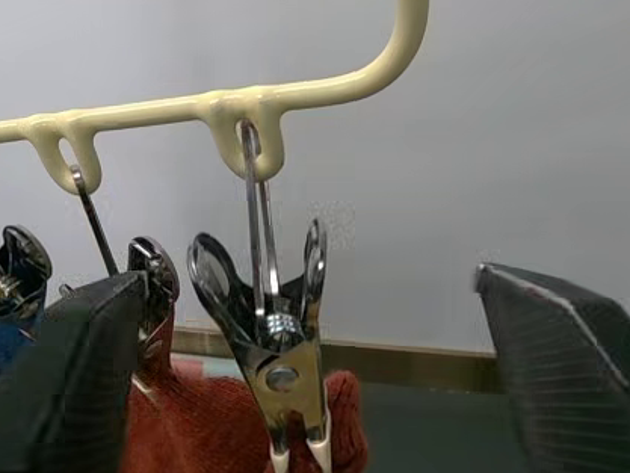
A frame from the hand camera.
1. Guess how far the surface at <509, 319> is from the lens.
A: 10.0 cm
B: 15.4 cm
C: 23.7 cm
A: 10.0 cm
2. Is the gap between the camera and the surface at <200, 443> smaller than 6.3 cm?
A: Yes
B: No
B: No
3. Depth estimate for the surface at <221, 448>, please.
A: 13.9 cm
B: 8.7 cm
A: 13.9 cm
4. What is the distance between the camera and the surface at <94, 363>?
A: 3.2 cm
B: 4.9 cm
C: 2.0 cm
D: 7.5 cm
D: 7.5 cm
